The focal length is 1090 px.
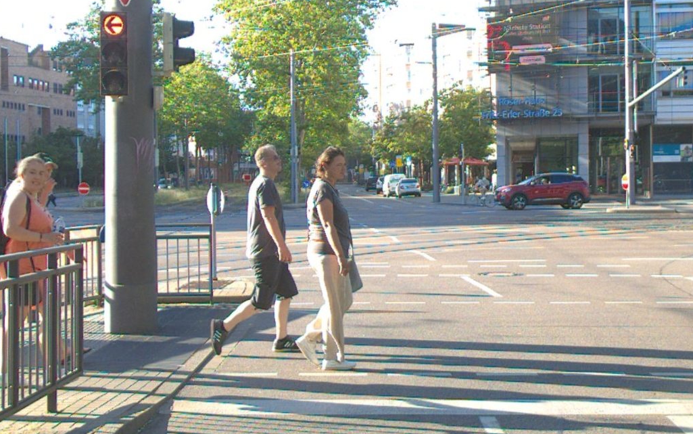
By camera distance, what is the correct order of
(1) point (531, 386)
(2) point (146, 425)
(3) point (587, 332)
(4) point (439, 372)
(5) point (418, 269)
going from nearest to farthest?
(2) point (146, 425) < (1) point (531, 386) < (4) point (439, 372) < (3) point (587, 332) < (5) point (418, 269)

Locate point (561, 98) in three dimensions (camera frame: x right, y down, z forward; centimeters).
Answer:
(1323, -692, 6644)

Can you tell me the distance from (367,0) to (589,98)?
18.2 metres

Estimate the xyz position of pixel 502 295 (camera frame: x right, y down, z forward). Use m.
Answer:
(2.11, 1.01, 14.70)

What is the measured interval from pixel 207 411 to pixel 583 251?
52.9ft

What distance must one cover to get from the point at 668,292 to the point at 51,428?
10.5 meters

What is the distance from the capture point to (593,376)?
28.2 feet

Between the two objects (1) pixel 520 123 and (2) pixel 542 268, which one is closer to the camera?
(2) pixel 542 268

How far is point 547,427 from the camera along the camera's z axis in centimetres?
687

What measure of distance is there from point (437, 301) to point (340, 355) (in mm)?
4955

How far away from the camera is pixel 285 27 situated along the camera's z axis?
71.4 m

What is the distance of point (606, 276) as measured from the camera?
57.0ft

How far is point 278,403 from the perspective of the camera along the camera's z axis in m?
7.65

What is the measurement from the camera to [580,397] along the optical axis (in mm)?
7799

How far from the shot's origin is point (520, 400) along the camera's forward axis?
766 cm

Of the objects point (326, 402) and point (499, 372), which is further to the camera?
point (499, 372)

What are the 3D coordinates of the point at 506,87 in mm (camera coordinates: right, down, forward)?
(10078, -7712, 67982)

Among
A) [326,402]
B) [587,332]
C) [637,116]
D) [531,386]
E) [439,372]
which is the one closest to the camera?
[326,402]

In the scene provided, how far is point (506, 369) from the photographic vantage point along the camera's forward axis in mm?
8990

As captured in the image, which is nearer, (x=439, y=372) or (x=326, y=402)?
(x=326, y=402)

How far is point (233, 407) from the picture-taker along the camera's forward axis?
7.59m

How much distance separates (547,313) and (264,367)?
4346 millimetres

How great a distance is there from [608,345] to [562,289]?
17.5 feet
